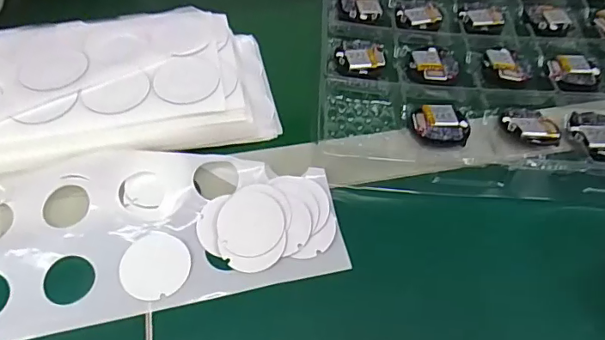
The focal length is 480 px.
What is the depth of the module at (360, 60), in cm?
39.0
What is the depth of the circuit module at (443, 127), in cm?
34.9
